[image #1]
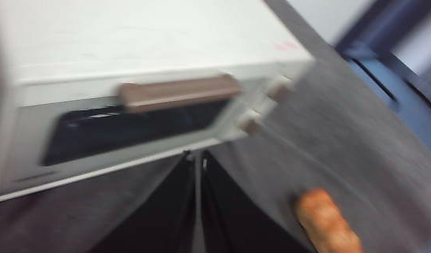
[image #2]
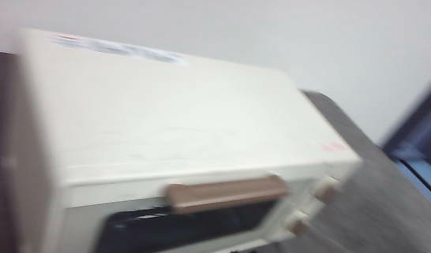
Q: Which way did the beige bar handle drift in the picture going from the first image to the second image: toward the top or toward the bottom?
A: Toward the bottom
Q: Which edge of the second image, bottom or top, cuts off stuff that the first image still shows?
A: Bottom
